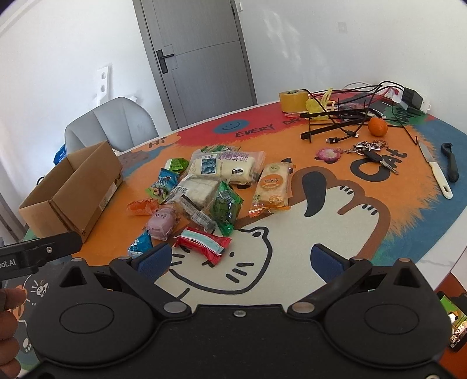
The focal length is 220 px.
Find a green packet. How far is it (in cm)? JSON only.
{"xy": [227, 203], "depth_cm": 24.6}
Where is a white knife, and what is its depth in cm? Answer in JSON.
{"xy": [423, 147], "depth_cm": 30.1}
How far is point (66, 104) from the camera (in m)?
1.44
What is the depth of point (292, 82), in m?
1.21
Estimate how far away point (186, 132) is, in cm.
58.2
